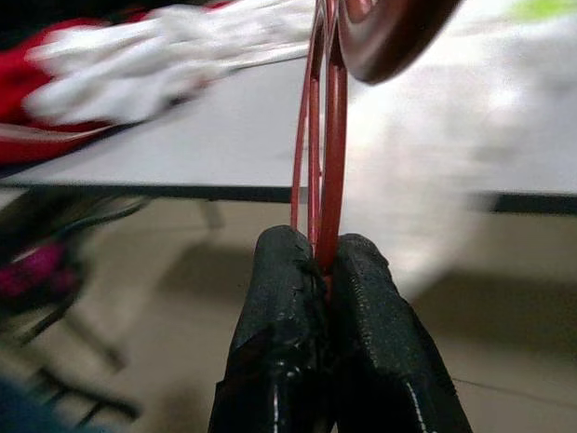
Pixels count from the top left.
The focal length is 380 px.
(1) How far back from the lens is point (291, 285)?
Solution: Looks like 6.8 centimetres.
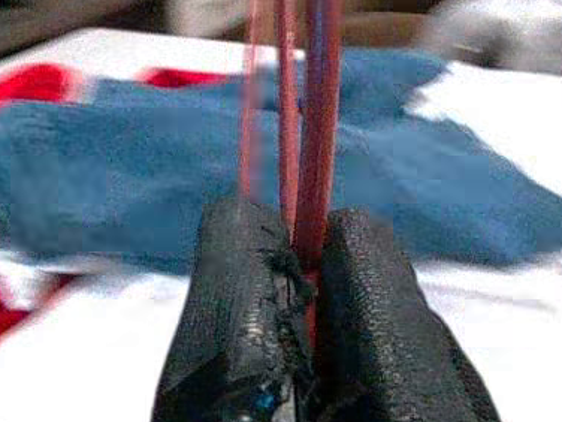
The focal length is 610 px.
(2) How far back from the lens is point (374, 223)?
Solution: Looks like 8.7 centimetres.
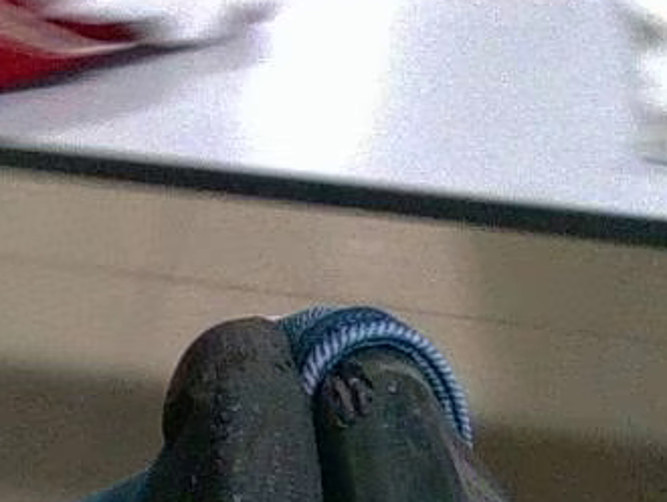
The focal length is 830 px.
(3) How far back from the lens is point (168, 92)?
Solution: Looks like 39.8 centimetres.
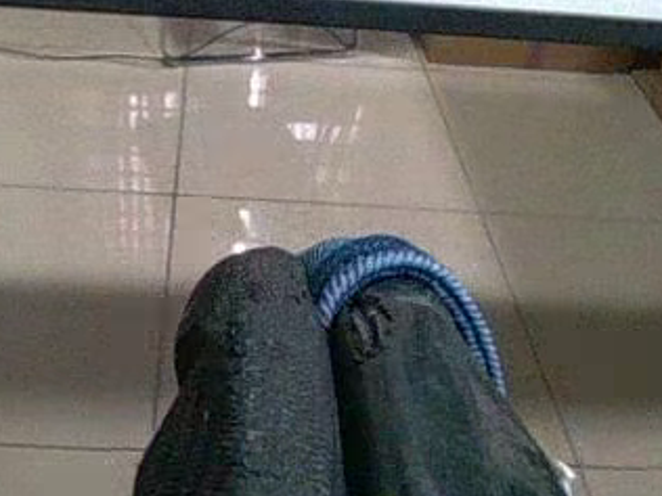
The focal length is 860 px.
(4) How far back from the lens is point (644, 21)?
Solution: Looks like 47.0 centimetres.
